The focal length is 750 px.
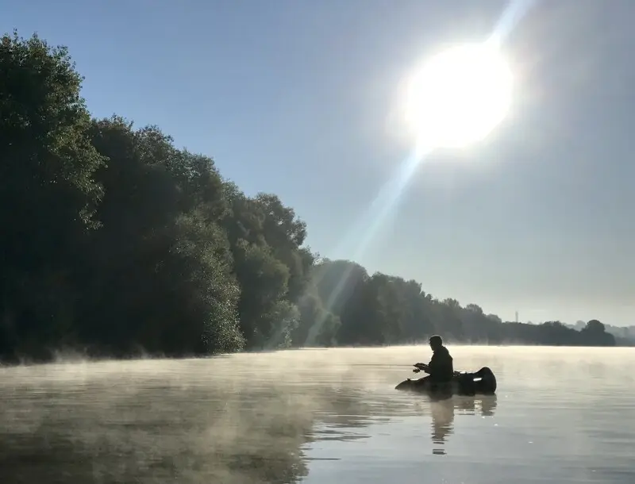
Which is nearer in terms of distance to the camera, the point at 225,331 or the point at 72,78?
the point at 72,78

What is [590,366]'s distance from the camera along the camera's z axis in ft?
188

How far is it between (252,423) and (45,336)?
1417 inches

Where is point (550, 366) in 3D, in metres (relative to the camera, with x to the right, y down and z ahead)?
(17.49, 9.33, 56.56)

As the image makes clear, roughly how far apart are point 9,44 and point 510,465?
144ft

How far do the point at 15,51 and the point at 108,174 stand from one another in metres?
14.8

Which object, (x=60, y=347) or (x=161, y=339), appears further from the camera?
(x=161, y=339)

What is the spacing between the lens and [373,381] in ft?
110

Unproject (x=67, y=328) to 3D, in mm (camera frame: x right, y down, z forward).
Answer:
(-16920, 5872, 50906)

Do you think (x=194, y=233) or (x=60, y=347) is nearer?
(x=60, y=347)

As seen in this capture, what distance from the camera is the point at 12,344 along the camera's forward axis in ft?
152

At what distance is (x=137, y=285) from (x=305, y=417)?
45.1m

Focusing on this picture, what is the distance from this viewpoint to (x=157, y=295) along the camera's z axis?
2426 inches

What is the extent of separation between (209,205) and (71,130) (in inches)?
1172

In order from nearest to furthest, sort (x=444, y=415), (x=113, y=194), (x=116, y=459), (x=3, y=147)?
(x=116, y=459)
(x=444, y=415)
(x=3, y=147)
(x=113, y=194)

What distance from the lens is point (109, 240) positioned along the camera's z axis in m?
57.8

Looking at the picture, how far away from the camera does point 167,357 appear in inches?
2443

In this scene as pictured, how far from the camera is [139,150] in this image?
62.0 m

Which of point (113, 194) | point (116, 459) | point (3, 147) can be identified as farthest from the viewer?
point (113, 194)

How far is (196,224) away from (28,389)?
39902 millimetres

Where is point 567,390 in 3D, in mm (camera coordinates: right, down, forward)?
(9649, 5735, 29031)

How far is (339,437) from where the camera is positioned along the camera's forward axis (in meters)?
14.0

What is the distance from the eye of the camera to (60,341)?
166ft
